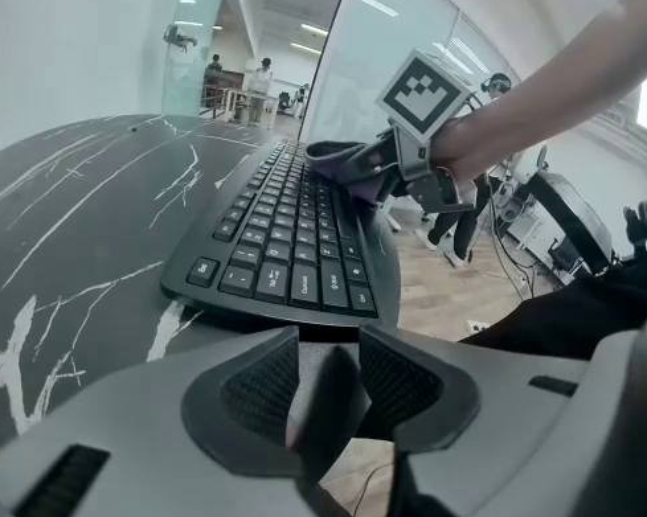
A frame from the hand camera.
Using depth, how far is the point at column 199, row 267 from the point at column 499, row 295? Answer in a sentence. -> It comes to 258.7 centimetres.
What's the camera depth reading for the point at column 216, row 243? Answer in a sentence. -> I'd say 11.6 centimetres.
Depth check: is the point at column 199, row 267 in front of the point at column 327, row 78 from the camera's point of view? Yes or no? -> Yes.
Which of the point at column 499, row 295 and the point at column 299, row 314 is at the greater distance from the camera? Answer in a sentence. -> The point at column 499, row 295 is farther.
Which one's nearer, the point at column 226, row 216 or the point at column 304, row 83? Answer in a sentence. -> The point at column 226, row 216 is closer to the camera.
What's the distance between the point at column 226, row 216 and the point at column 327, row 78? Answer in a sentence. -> They're about 197.6 centimetres apart.
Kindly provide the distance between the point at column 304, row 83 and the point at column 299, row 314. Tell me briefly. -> Around 506.4 centimetres, point to point.
